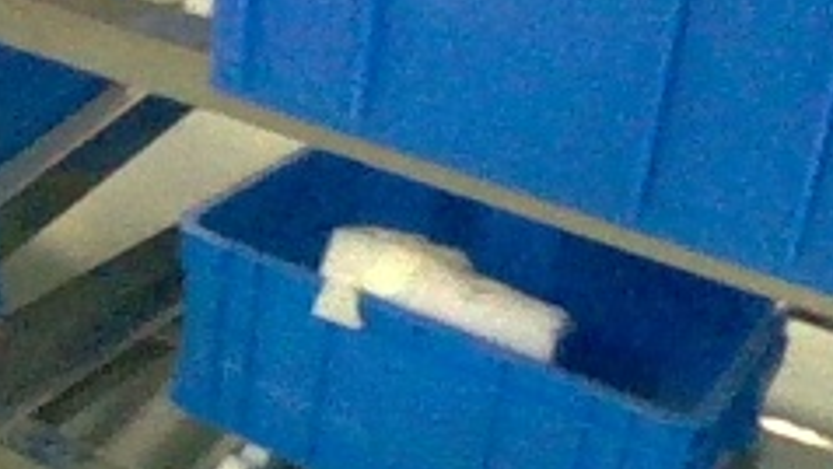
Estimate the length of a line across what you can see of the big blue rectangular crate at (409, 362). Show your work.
Physical size ~ 41.4 cm
Endpoints: (186, 288), (720, 466)
Size in pixels = sqrt((720 - 186)**2 + (466 - 288)**2) = 563 px
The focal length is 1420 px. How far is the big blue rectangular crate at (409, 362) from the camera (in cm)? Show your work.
Distance from the camera = focal length * physical size / size in pixels = 1420 * 41.4 / 563 = 104.4 cm
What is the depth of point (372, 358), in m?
1.02
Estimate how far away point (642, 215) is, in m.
0.61
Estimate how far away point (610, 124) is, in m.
0.61
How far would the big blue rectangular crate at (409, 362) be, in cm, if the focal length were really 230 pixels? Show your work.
Distance from the camera = focal length * physical size / size in pixels = 230 * 41.4 / 563 = 16.9 cm
